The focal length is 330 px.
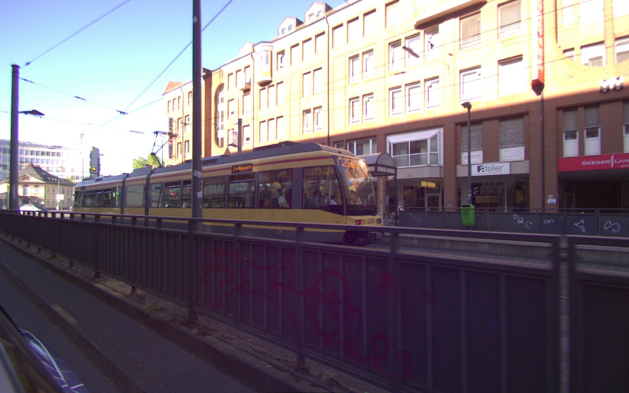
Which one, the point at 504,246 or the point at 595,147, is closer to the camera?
the point at 504,246

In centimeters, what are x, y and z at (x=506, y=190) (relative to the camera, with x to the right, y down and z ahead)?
(1290, -34, 2145)

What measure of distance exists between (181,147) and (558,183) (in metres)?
41.0

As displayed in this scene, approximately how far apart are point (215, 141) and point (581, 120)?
35.4m

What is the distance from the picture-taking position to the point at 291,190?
10.2 m

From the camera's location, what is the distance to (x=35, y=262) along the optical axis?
709 cm

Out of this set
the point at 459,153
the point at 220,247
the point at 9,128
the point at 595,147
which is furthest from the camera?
the point at 459,153

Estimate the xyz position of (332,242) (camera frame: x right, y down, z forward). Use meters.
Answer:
(0.65, 1.33, 9.45)

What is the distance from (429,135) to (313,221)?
14.7 metres

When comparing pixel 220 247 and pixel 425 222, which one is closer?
pixel 220 247

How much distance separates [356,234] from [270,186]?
5.74 m

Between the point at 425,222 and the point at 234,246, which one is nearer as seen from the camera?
the point at 234,246

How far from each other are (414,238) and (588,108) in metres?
13.7

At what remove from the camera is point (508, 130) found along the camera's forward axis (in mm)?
19025

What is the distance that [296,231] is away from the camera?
1003 centimetres

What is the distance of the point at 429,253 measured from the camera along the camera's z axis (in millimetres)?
9246

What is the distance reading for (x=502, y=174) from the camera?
62.0 feet

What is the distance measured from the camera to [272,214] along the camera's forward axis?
10.7m

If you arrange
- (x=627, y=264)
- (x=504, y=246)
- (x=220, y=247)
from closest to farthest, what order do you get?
(x=627, y=264) < (x=504, y=246) < (x=220, y=247)

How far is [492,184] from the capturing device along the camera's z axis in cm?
2488

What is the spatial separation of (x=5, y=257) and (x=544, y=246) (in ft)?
44.1

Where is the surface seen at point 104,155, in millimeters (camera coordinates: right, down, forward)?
(-16380, -3147, 26160)

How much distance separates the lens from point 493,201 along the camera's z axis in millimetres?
24920
